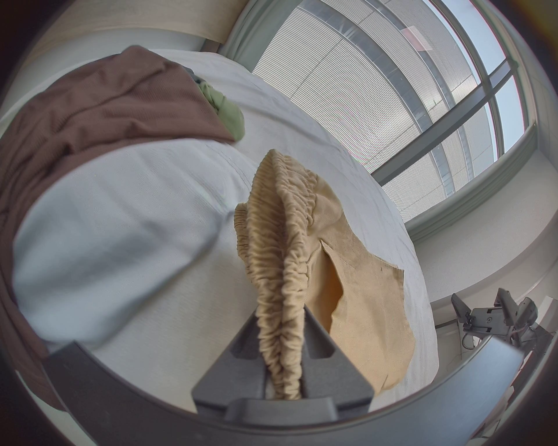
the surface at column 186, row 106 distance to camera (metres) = 0.131
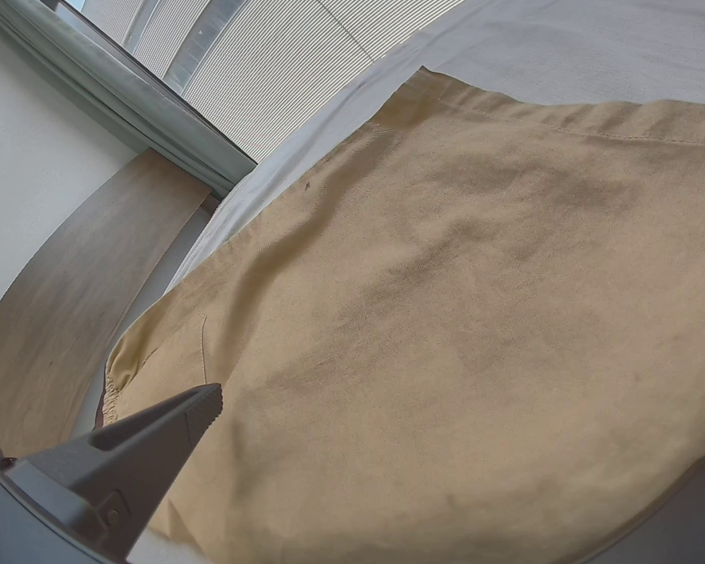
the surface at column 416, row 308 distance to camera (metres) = 0.087
